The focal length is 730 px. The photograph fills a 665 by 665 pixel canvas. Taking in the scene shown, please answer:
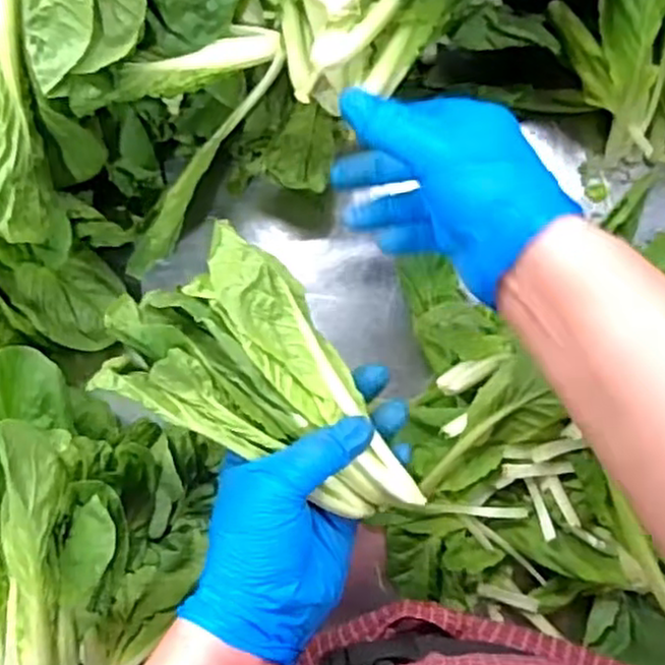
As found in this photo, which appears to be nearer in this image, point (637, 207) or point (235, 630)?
point (235, 630)

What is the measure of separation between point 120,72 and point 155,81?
19 mm

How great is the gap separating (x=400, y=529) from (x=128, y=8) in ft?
1.181

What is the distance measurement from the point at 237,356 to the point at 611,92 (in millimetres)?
299

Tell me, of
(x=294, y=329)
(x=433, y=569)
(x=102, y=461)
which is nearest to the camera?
(x=294, y=329)

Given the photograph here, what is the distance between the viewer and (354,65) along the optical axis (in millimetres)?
431

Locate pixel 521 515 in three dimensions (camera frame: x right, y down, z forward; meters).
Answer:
(0.117, 0.116, 0.473)

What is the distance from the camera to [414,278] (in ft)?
1.725

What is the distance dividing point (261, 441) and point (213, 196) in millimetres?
236

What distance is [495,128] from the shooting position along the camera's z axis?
0.374m

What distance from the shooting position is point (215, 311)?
364 millimetres

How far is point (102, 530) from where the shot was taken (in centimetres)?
39.3

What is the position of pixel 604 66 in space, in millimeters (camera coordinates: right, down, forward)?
(165, -163, 479)

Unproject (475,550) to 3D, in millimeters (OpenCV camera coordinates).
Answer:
(91, 143, 487)

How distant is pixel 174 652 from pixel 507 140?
29.2cm

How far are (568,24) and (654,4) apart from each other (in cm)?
4.7

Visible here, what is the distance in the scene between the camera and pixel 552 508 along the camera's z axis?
472mm

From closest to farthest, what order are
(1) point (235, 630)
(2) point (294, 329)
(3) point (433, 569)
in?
(1) point (235, 630), (2) point (294, 329), (3) point (433, 569)

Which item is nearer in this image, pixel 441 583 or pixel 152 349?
pixel 152 349

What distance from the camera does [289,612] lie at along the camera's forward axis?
34.9cm

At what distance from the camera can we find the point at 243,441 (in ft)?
1.219

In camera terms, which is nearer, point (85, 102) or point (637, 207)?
point (85, 102)

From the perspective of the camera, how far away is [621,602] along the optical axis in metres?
0.490
